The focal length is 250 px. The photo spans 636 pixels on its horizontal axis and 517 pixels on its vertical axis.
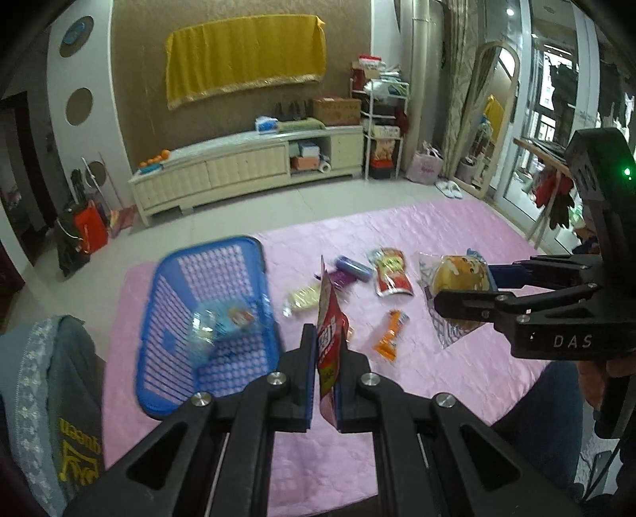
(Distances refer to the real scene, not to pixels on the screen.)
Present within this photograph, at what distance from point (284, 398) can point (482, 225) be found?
0.792 m

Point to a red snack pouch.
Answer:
[330,330]

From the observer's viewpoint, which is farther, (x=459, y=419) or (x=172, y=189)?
(x=172, y=189)

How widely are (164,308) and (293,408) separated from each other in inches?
13.37

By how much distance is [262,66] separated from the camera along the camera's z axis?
1.253 metres

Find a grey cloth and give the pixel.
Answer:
[48, 378]

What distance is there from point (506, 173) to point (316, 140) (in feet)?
5.237

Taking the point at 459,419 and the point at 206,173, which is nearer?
the point at 459,419

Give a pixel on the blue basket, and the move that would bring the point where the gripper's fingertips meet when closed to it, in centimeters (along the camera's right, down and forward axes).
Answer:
[159,358], offset (-21.8, 8.7, 12.6)

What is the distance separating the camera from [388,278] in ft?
1.506

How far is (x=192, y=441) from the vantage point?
0.042 meters

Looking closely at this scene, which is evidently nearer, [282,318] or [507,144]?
[282,318]

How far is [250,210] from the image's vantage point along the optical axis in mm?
1508

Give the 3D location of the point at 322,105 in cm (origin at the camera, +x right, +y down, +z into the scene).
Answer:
(0.0, -114.3, 145.3)

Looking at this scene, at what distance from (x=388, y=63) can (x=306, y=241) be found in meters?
1.978

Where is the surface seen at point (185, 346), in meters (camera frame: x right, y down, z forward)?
(-0.224, 0.131, 0.340)

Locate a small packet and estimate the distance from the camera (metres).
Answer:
(231, 318), 0.364 metres

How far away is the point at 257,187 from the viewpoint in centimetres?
162.8

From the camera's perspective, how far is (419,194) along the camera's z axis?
171.5 centimetres

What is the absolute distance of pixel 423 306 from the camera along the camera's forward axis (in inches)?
16.96

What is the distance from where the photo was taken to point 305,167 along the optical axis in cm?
167.8
